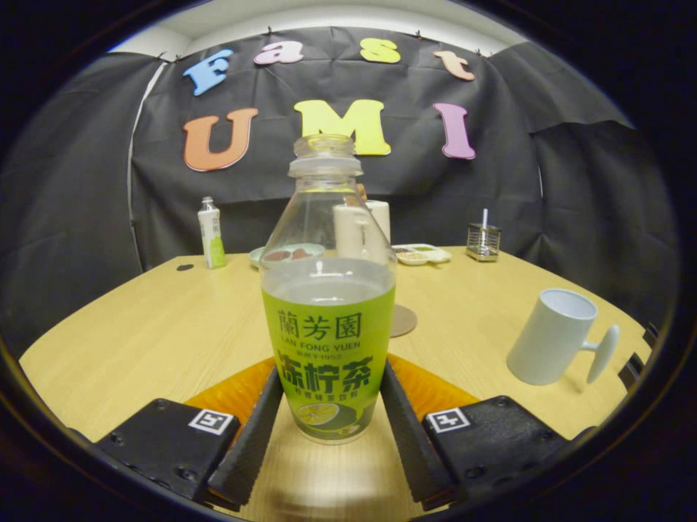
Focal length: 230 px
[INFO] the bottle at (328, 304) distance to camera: 8.7 centimetres
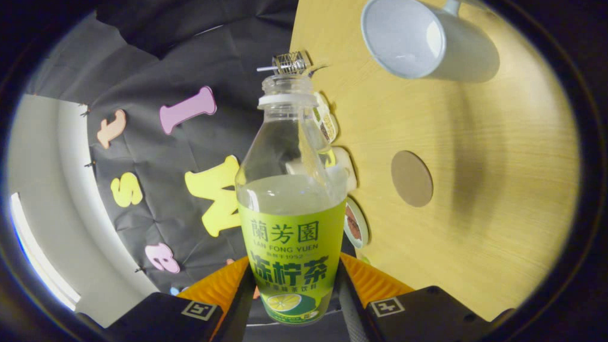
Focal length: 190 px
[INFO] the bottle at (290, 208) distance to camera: 8.2 centimetres
